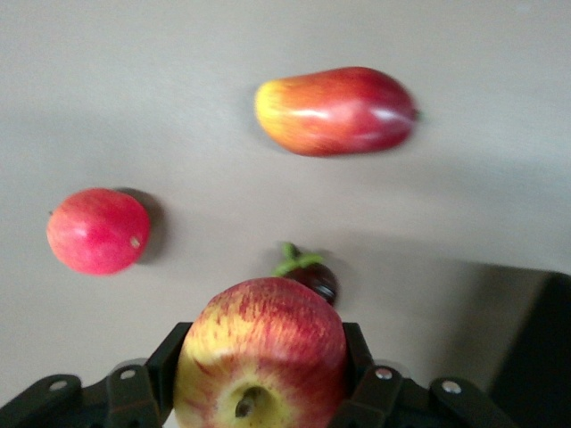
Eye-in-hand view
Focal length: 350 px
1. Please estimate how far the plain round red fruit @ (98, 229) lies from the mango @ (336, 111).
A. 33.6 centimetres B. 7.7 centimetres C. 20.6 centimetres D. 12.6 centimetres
C.
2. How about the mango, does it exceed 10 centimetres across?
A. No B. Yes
A.
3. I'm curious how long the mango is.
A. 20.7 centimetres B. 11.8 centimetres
B.
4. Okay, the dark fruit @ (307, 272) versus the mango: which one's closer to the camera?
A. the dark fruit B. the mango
B.
